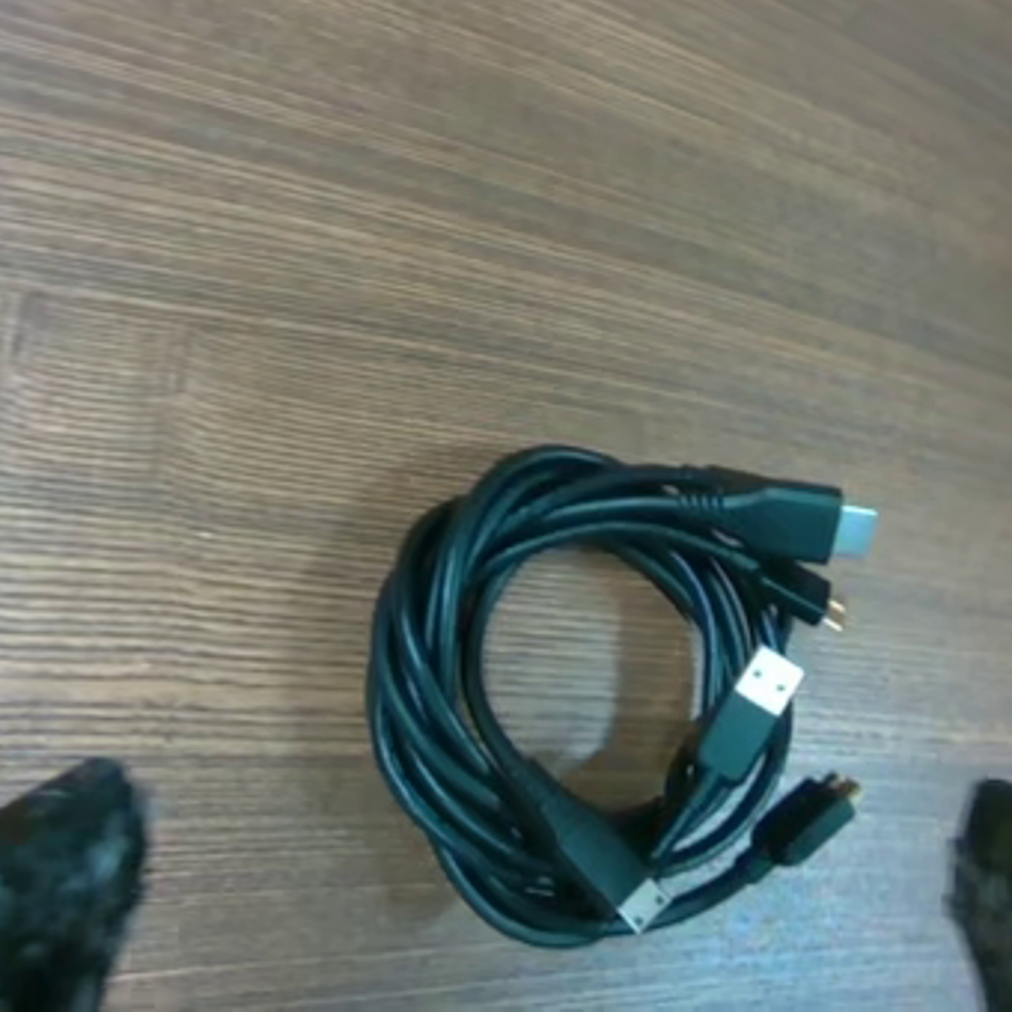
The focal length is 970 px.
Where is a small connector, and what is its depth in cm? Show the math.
Location: (814, 814)
Edge pixels: (767, 858), (844, 780)
Span in pixels = √((844 - 767)² + (858 - 780)²) = 110 px
True span ≈ 2.6 cm
Distance from the camera = focal length × true span / span in pixels = 970 × 2.6 / 110 = 22.9 cm
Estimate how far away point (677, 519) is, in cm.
26.0
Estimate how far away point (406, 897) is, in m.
0.23
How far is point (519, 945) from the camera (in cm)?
24.3
